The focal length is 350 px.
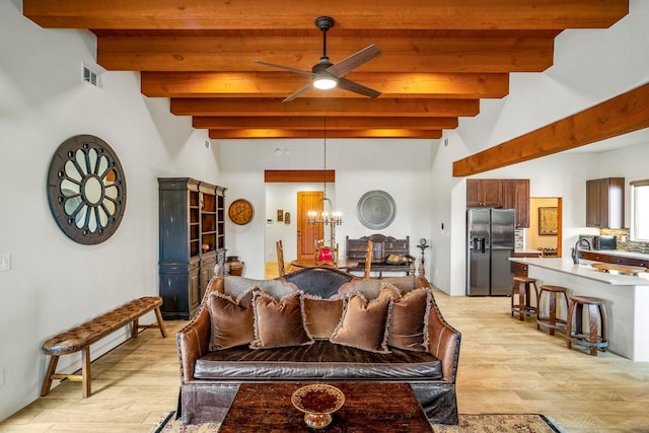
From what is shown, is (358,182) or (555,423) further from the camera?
(358,182)

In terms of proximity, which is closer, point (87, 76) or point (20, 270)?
point (20, 270)

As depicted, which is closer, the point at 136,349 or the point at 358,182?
the point at 136,349

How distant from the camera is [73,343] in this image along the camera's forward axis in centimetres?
275

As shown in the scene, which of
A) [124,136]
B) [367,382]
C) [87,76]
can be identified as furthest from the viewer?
[124,136]

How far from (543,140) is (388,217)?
155 inches

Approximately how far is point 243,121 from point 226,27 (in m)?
3.52

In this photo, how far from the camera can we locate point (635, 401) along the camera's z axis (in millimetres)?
2797

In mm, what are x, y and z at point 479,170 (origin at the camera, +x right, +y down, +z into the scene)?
(2401, -708, 5414)

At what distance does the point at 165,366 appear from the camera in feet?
11.2

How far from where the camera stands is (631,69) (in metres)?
2.69

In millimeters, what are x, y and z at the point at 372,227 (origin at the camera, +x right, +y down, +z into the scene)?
(1047, 242, 7578)

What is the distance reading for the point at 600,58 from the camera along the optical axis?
118 inches

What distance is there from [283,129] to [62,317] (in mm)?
4399

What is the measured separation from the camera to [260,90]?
4.18 metres

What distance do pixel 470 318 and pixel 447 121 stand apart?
3321 millimetres

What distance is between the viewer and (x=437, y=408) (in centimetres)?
244

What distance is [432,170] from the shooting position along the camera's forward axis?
296 inches

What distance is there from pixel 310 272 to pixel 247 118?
4.06 metres

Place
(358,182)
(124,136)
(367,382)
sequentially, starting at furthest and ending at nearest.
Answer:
(358,182) → (124,136) → (367,382)

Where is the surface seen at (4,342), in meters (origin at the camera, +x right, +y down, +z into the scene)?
(-2.34, 0.92, 2.55)

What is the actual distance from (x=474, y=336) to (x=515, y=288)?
143 centimetres

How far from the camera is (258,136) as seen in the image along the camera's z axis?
6.96 metres
